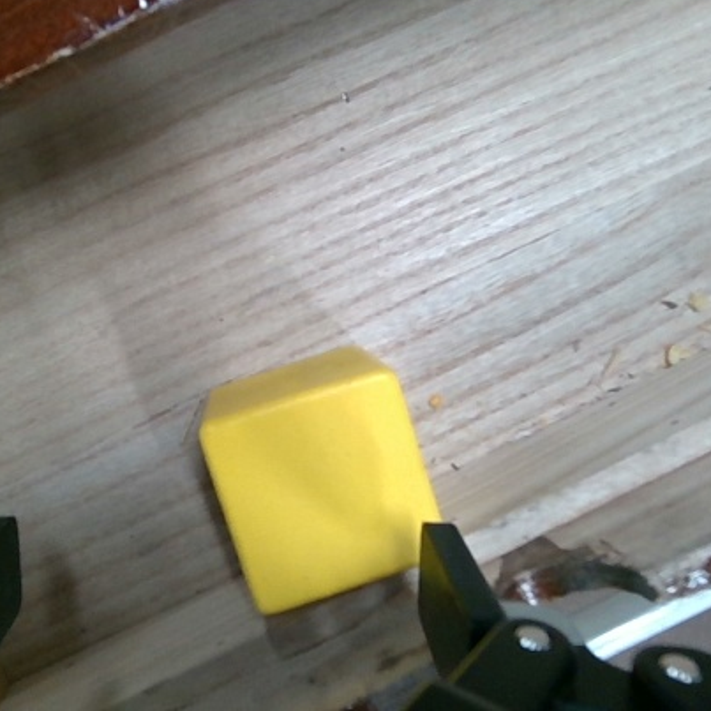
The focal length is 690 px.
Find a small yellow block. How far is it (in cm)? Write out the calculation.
Position in the image: (311, 450)
Opposite edges: (223, 508), (417, 443)
Apparent size = sqrt((417 - 223)^2 + (508 - 443)^2) = 205 px
True size ≈ 4.9 cm
Distance = focal length * true size / apparent size = 690 * 4.9 / 205 = 16.5 cm
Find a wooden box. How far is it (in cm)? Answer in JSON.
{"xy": [487, 136], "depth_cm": 20.7}
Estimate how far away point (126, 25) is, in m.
0.119
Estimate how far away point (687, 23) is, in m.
0.207
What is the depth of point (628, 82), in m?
0.208
